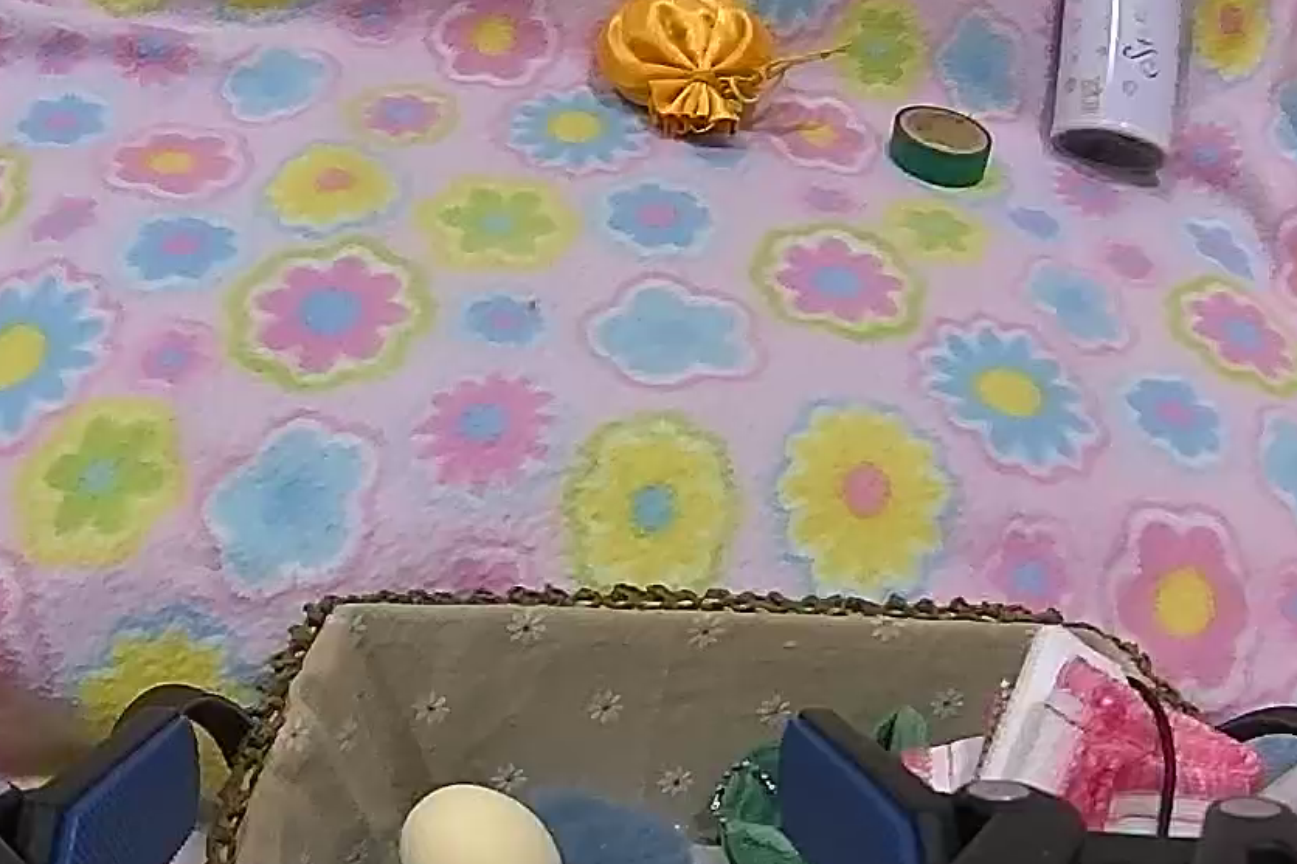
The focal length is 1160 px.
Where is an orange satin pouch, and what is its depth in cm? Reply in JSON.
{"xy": [686, 55], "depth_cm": 48.6}
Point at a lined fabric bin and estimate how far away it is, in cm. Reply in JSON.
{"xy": [565, 672], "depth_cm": 29.8}
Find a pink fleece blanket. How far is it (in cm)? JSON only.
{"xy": [329, 193], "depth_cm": 43.2}
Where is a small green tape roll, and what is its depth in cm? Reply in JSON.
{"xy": [939, 143], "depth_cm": 48.2}
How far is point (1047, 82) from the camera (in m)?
0.526
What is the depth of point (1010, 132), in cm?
52.5
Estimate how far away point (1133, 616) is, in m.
0.307
